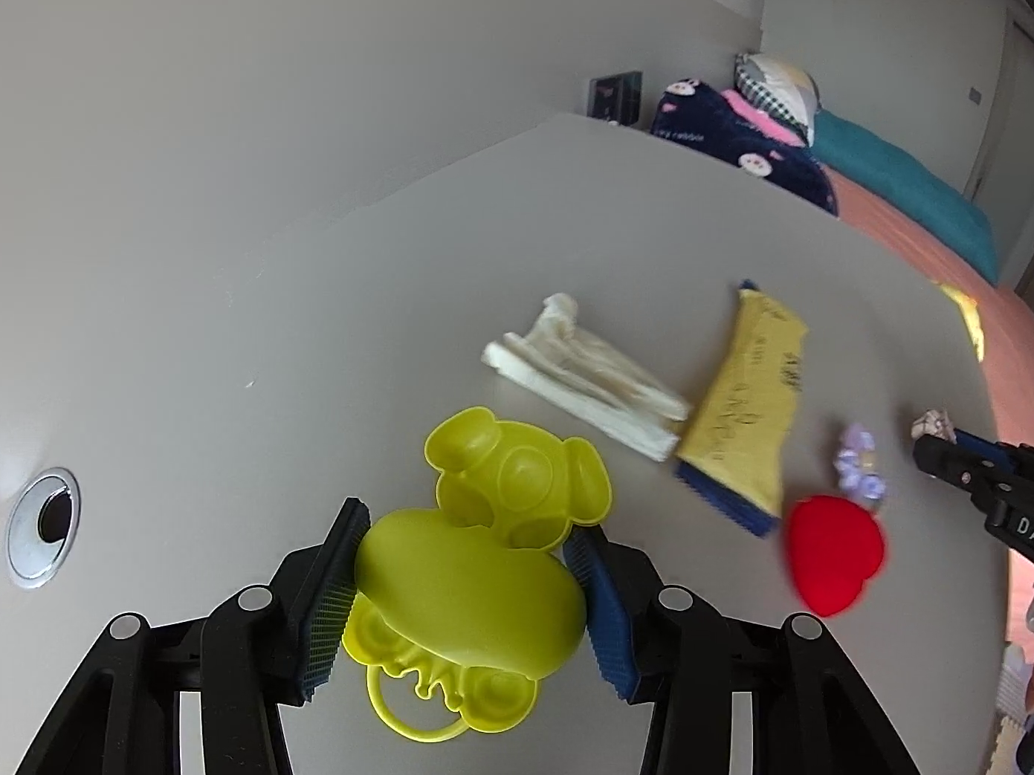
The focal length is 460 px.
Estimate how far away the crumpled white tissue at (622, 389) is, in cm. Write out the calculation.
Real size ≈ 6.8 cm
Edge pixels: (528, 332), (683, 426)
Size in pixels = sqrt((683 - 528)^2 + (426 - 332)^2) = 181 px
Depth = focal length * real size / size in pixels = 460 * 6.8 / 181 = 17.3 cm
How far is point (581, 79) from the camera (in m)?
0.41
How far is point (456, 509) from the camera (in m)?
0.10
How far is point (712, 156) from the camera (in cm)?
49.1
